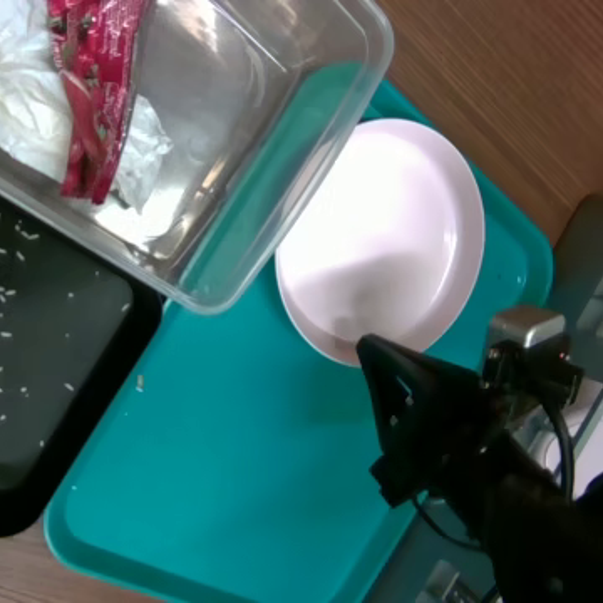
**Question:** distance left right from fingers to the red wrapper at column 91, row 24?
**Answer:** left 7.3 cm

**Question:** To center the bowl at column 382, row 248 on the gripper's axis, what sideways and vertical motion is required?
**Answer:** right 11.9 cm, down 7.7 cm

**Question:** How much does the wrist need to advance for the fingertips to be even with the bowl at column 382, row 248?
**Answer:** roughly 33.1 cm

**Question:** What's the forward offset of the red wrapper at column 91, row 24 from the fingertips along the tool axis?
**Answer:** roughly 24.8 cm

